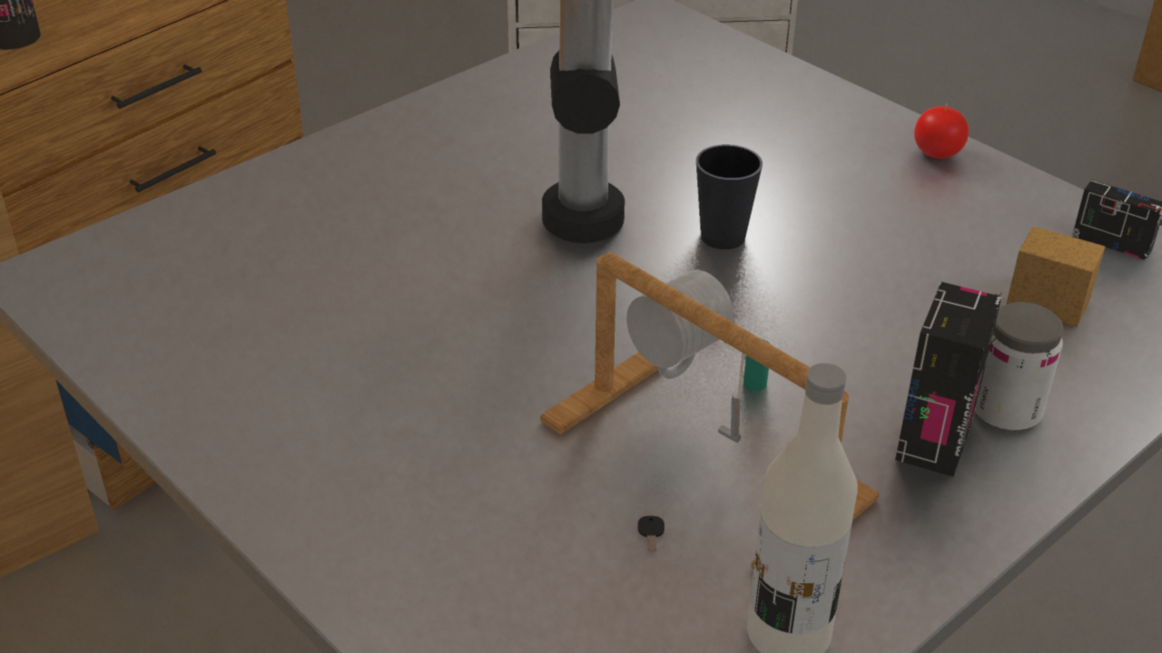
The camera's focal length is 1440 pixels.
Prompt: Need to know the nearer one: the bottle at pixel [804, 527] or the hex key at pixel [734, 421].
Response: the bottle

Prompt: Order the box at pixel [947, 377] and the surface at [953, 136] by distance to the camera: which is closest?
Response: the box at pixel [947, 377]

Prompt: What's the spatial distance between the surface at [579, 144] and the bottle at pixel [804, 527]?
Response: ~0.69 m

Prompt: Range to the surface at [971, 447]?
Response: ~1.49 m

